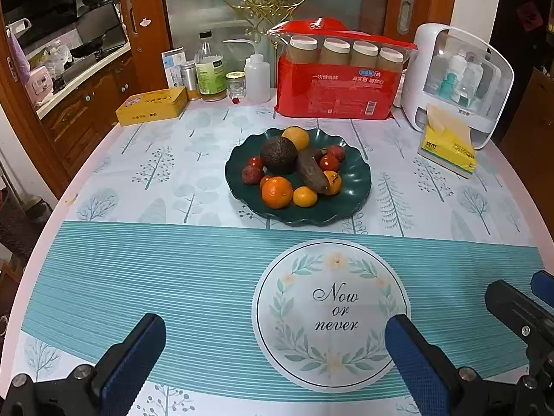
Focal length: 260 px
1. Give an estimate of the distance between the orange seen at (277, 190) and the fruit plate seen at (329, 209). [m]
Roughly 0.085 m
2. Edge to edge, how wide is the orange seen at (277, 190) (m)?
Roughly 0.045 m
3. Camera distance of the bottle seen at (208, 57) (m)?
Roughly 0.523 m
